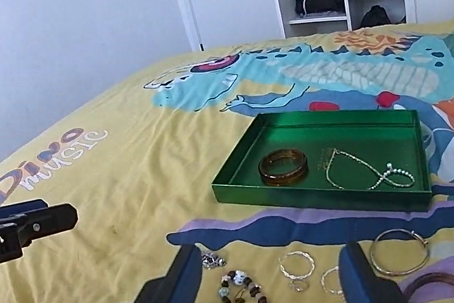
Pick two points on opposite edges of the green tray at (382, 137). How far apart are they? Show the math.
Physical size ~ 31.6 cm
Opposite edges: (226, 160), (426, 160)
Apparent size = 426 - 226 = 200 px
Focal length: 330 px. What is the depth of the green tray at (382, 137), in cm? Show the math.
Distance from the camera = focal length * physical size / apparent size = 330 * 31.6 / 200 = 52.1 cm
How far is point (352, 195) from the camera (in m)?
0.40
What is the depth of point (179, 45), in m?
2.65
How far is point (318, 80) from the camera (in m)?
0.79
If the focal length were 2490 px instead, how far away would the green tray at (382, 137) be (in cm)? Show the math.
Distance from the camera = focal length * physical size / apparent size = 2490 * 31.6 / 200 = 393.4 cm
